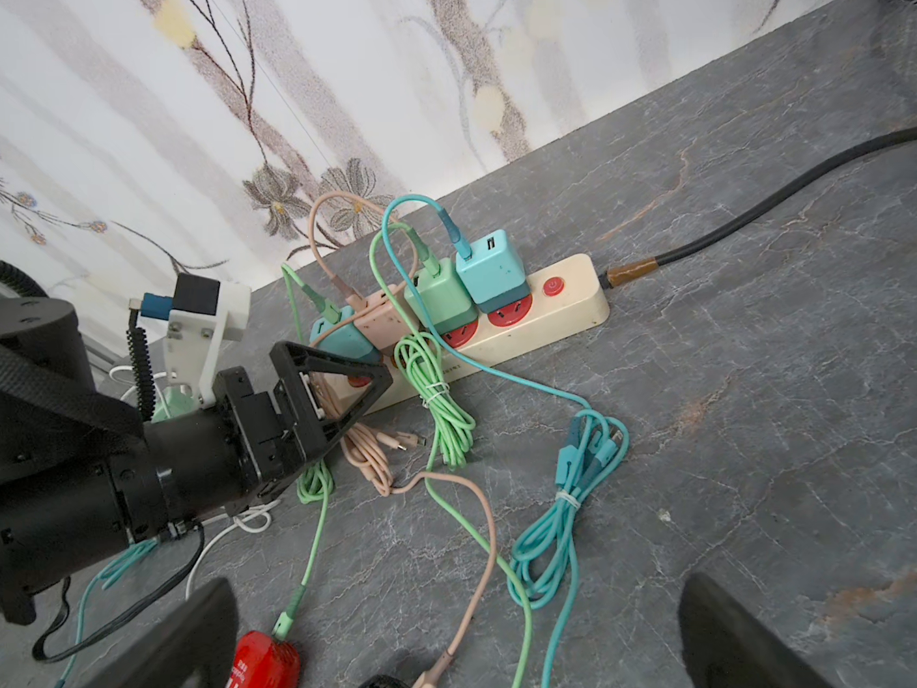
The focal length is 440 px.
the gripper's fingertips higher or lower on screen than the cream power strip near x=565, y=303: lower
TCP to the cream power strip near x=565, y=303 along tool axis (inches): 9.1
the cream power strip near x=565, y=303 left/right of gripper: right
